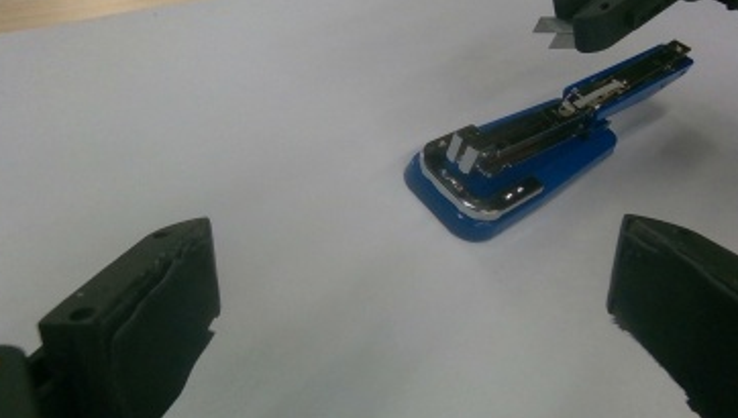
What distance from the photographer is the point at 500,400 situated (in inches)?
6.58

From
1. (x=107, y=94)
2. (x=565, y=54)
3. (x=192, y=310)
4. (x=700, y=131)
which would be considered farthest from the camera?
(x=565, y=54)

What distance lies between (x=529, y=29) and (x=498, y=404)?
30.3cm

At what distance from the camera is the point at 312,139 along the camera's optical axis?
242 millimetres

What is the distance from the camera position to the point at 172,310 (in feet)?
0.245

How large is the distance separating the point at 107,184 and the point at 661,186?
29.9 cm

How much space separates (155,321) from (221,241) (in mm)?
127

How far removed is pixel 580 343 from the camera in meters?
0.187

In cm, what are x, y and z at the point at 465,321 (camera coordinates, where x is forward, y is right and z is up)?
(18.6, 4.1, -4.7)

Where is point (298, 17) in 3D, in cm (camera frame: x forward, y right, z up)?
(32.0, -5.1, 13.9)

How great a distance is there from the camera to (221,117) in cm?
24.3

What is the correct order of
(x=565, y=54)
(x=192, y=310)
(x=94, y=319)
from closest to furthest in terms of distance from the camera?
(x=94, y=319) < (x=192, y=310) < (x=565, y=54)

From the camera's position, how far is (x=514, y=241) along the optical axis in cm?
21.7

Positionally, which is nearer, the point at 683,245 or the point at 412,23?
the point at 683,245

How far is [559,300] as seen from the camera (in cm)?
19.9

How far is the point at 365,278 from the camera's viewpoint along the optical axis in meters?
0.193

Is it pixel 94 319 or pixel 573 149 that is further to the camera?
pixel 573 149

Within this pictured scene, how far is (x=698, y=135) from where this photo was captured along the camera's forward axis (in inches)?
11.72

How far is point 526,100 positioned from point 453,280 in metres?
0.157

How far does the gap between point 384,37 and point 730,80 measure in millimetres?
284

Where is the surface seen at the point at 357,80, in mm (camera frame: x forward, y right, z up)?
(282, -7, 82)

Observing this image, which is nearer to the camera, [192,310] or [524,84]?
[192,310]

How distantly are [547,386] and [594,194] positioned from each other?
12.0 cm
